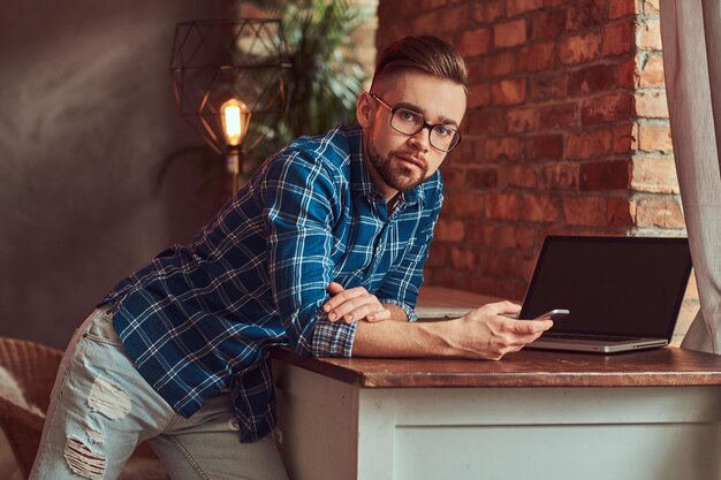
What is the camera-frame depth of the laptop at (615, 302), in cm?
244.7
